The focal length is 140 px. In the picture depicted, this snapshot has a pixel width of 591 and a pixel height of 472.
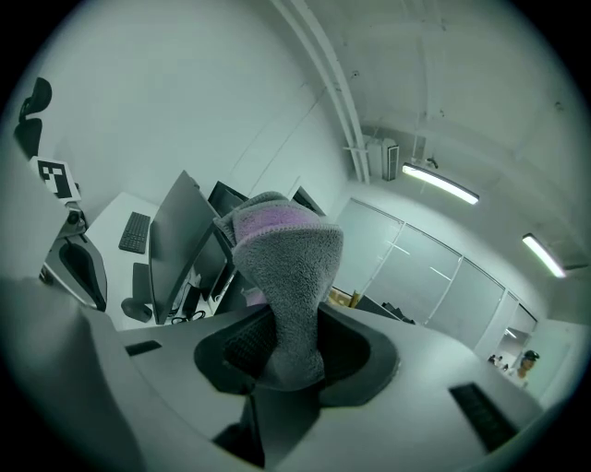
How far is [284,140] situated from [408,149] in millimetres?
2296

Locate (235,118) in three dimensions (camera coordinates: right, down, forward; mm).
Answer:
(-579, -1101, 1038)

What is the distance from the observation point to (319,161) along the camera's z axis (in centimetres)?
206.7

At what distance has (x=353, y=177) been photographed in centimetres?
290.2

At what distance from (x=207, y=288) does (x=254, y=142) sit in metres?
1.433

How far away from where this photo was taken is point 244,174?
4.605ft

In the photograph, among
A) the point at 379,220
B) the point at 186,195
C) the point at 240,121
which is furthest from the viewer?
the point at 379,220

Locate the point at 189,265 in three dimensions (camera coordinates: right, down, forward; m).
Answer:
(-0.214, 0.062, 0.239)

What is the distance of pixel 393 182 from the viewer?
95.05 inches

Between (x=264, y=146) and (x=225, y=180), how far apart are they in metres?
0.575

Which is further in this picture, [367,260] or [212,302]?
[367,260]

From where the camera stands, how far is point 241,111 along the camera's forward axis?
1.035 m

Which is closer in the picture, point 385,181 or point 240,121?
point 240,121

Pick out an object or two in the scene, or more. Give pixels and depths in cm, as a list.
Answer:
- cloth [281, 277]: 8.5 cm

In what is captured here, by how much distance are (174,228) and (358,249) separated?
8.697ft

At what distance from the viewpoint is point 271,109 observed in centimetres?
120.4

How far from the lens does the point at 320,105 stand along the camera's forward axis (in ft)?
5.072

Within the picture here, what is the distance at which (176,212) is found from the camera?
0.349 meters
